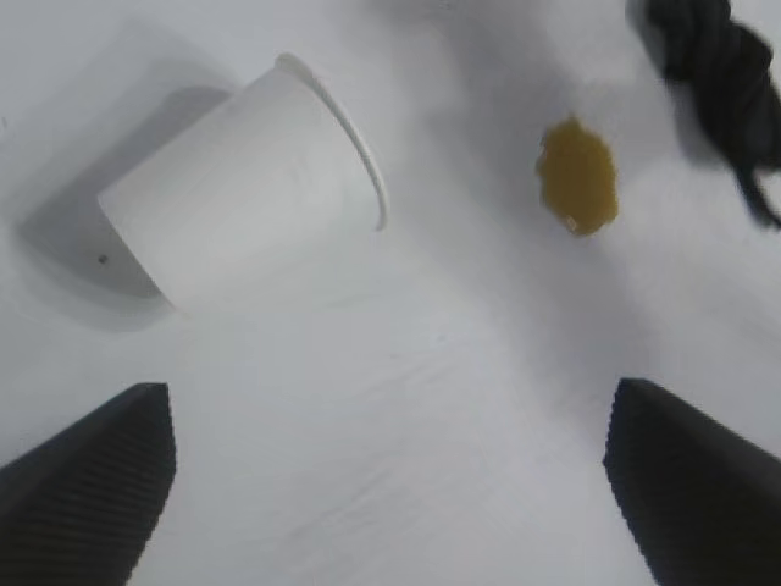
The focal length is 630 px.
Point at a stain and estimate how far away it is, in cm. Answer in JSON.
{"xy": [579, 175], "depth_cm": 28.9}
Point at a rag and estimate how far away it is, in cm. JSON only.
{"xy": [719, 61], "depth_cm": 29.3}
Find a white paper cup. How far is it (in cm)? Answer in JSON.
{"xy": [244, 184], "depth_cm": 18.1}
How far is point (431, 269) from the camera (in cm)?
26.4
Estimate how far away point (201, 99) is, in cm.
23.2
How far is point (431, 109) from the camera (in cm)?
26.9
